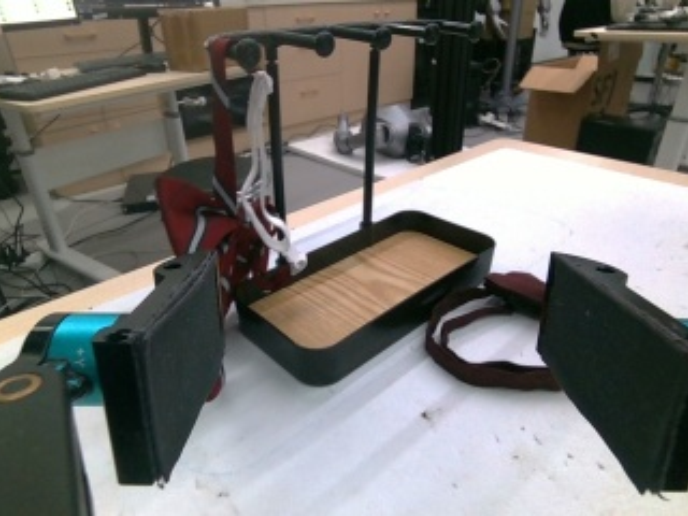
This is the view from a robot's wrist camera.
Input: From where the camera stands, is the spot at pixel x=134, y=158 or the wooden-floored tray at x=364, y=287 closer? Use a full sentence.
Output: Between the spot at pixel x=134, y=158 and the wooden-floored tray at x=364, y=287, the one that comes first in depth is the wooden-floored tray at x=364, y=287.
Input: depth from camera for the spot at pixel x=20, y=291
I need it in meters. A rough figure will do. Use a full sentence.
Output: The spot at pixel x=20, y=291 lies at roughly 1.50 metres from the camera.
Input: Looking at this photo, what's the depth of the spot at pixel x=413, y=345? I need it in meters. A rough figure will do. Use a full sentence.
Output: In this image, the depth of the spot at pixel x=413, y=345 is roughly 0.31 metres.
